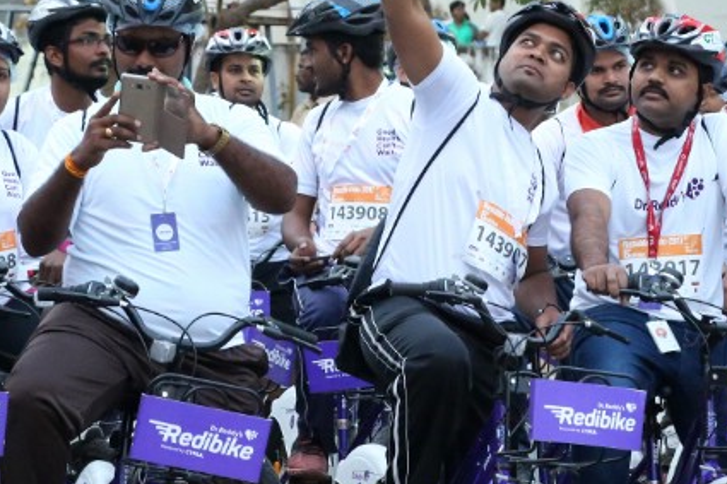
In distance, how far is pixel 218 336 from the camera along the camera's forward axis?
674cm

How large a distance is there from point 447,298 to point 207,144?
31.9 inches

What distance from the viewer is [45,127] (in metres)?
10.0

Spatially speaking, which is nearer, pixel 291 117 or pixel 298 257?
pixel 298 257

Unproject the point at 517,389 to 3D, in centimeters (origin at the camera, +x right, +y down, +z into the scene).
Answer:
(42, 40, 668)

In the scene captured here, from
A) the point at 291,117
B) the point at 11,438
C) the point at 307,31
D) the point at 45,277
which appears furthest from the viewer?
the point at 291,117

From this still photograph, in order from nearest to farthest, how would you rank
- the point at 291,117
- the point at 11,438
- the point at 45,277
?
the point at 11,438, the point at 45,277, the point at 291,117

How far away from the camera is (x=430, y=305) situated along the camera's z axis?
22.4 feet

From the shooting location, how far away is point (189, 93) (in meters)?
6.38

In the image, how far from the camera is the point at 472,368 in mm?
6756

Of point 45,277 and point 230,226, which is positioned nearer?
point 230,226

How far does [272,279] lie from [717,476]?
3.79 meters

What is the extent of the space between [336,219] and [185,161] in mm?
3192

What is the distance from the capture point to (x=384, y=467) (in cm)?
693

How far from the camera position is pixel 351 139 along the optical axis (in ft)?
32.7

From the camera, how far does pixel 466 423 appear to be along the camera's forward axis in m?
6.80

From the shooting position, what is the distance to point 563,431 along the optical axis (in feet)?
21.2

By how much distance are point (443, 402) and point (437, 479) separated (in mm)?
248

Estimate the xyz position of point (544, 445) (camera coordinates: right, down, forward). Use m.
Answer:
(0.51, 0.58, 6.98)

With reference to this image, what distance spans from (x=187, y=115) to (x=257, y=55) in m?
4.86

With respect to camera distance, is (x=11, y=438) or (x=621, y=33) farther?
(x=621, y=33)

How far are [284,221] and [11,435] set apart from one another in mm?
3499

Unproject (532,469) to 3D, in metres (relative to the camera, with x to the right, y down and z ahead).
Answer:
(0.45, 0.60, 6.52)
